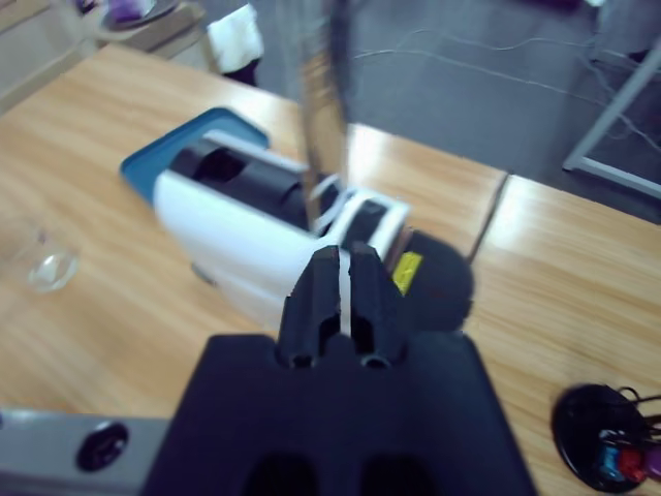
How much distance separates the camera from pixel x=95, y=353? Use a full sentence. In this image, the depth of pixel x=95, y=353 is roughly 38.1 cm.
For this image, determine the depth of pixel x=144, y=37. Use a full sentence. Along the camera's viewing axis, pixel x=144, y=37 is 104.1 cm out.
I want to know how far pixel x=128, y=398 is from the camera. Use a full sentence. Pixel x=128, y=398 is at a depth of 35.7 cm.
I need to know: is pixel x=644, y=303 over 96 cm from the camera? No
